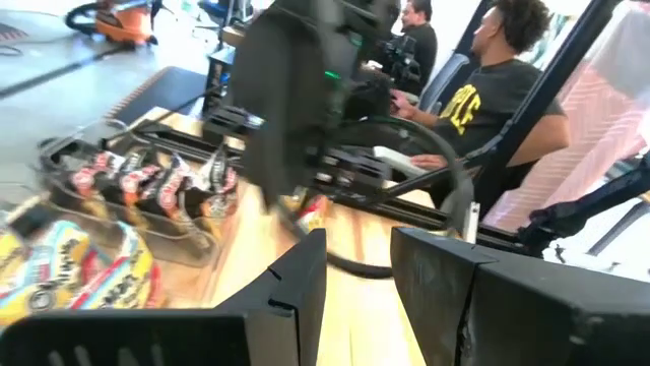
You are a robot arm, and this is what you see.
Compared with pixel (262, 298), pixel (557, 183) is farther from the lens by 1.99 meters.
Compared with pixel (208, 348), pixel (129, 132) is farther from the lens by 0.51 meters.
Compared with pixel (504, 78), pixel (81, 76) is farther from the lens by 1.14 meters.
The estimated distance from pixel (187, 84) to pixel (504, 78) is 2.66 meters.
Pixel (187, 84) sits 3.00 meters from the camera.
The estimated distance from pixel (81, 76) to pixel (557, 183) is 3.42 meters.
